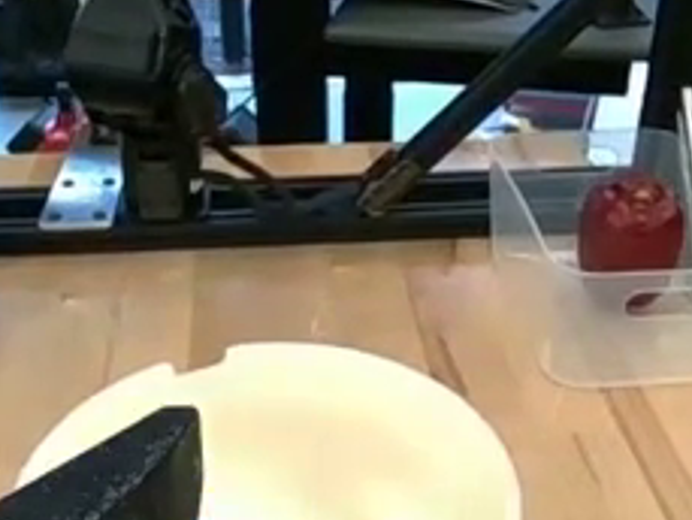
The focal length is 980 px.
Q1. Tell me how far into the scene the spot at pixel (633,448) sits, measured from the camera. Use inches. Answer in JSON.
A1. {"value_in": 20.1}

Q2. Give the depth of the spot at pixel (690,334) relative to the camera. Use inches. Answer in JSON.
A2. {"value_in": 21.6}

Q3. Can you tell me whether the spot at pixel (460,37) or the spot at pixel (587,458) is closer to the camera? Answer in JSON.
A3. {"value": "spot at pixel (587,458)"}

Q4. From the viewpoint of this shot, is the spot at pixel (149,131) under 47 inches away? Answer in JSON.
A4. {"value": true}

